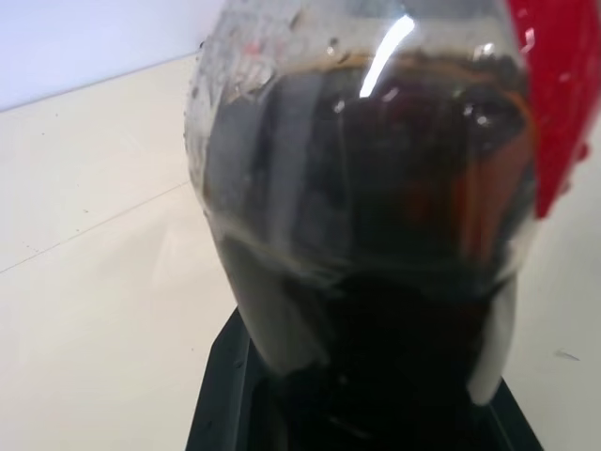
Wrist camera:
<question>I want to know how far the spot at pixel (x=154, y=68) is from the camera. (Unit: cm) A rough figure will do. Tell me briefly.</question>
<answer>I'd estimate 51 cm.</answer>
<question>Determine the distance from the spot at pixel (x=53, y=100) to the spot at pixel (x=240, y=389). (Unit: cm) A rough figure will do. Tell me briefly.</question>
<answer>Somewhere around 49 cm.</answer>
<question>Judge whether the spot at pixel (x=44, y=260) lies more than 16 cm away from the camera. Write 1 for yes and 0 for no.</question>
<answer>1</answer>
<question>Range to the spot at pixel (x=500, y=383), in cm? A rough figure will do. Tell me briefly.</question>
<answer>Roughly 7 cm.</answer>
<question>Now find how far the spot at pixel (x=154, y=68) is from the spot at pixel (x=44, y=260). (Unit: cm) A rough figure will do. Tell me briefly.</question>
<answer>39 cm</answer>
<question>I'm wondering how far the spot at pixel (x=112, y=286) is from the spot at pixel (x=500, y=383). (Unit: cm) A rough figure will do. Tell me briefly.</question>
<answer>Straight line: 17 cm.</answer>
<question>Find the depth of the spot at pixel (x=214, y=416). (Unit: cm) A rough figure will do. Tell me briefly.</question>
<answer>Roughly 6 cm.</answer>
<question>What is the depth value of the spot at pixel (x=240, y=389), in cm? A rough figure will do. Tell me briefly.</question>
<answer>That's 6 cm.</answer>
